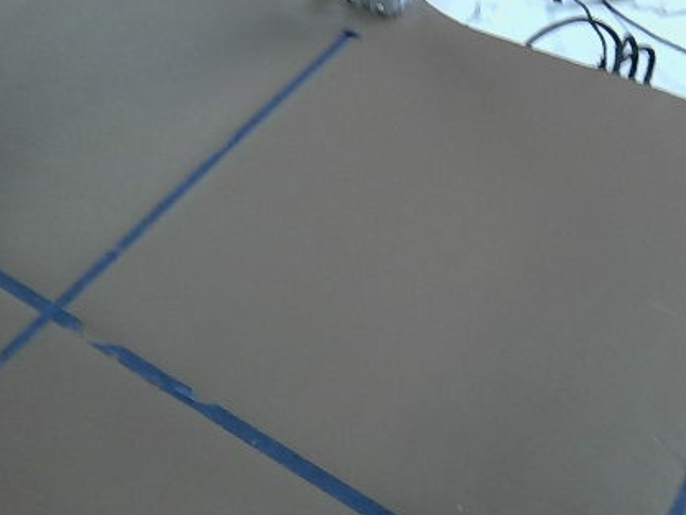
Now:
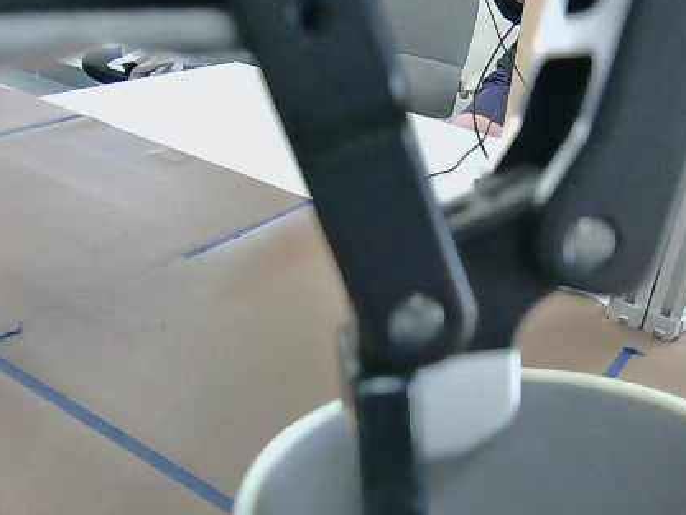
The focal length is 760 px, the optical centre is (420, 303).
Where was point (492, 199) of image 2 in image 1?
out of view
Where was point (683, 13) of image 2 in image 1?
out of view
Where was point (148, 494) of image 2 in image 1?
out of view
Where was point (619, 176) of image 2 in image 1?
out of view
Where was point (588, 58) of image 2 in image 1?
out of view
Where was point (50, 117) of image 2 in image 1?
out of view
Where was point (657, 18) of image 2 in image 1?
out of view
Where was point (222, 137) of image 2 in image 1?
out of view
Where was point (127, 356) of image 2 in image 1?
out of view
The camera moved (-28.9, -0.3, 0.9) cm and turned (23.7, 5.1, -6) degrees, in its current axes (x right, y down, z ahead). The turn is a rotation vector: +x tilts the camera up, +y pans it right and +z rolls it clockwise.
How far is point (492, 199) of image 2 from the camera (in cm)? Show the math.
Match in image 1: out of view, so can't triangulate
Depth ≈ 9.0 cm
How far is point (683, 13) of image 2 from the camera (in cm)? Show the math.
Match in image 1: out of view, so can't triangulate
Depth ≈ 7.5 cm
